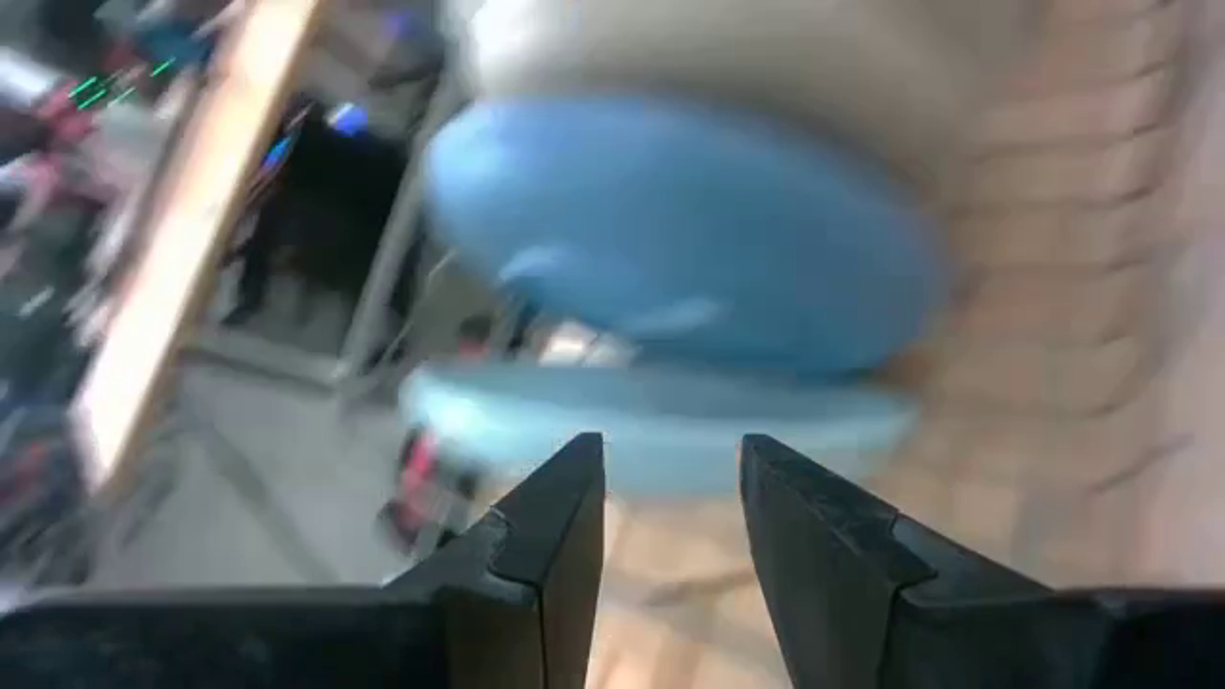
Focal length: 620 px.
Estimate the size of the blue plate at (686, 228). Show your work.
True size ≈ 16.1 cm
Edges: (426, 195), (940, 266)
Apparent size = √((940 - 426)² + (266 - 195)²) = 519 px
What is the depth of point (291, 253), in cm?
202.4
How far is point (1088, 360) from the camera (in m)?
0.23
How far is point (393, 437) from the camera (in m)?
2.12
